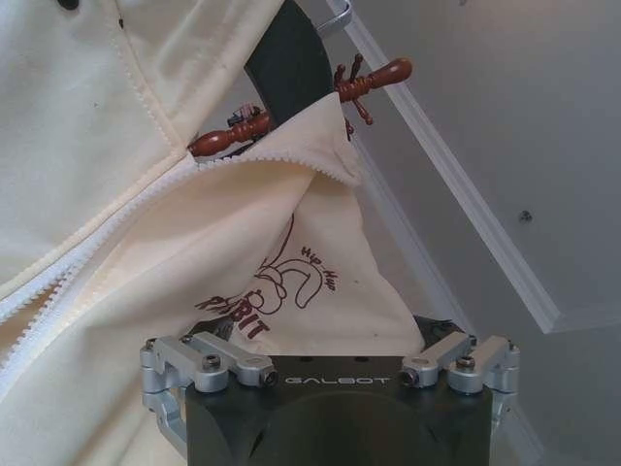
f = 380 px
Range to the spot at 492,219?

2.78 m

I'd like the distance from the camera to the spot at 581,397.

2.49 m

Check which of the spot at 436,34 and the spot at 596,90 is farther from the camera.

the spot at 436,34

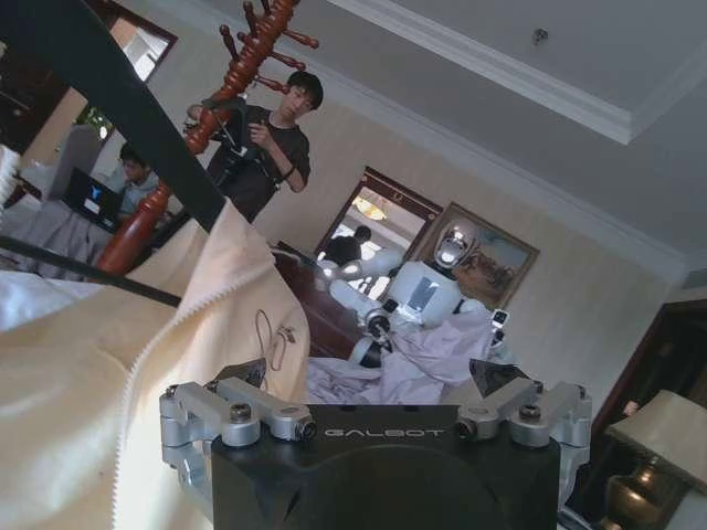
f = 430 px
Range to the spot at 445,309?

1.79 m

I'd like the distance from the camera to the spot at 114,204.

2.60 m

Check which of the spot at 685,63 and the spot at 384,194 is farther from the camera.

the spot at 384,194

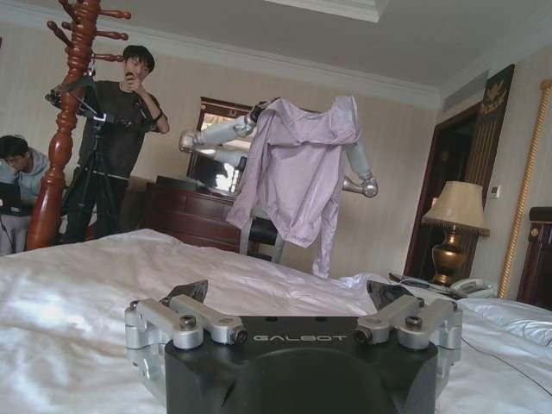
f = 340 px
Range to the spot at 538,313?

1.41 m

I'd like the distance from the camera to the spot at 238,46.

3.64 m

Check which of the spot at 454,65 and the spot at 477,139 is farther from the camera.

the spot at 454,65

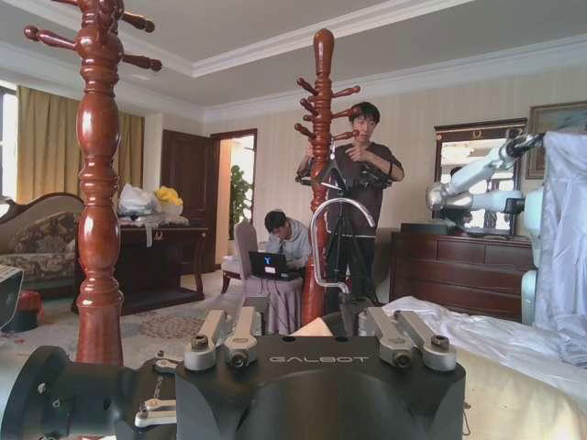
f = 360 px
Range to the spot at 346,16?

2.92 m

I'd like the distance from the camera to the spot at 54,53.

3.82 m

Check which of the spot at 40,159 and the spot at 383,241 is farther from the camera.

the spot at 40,159

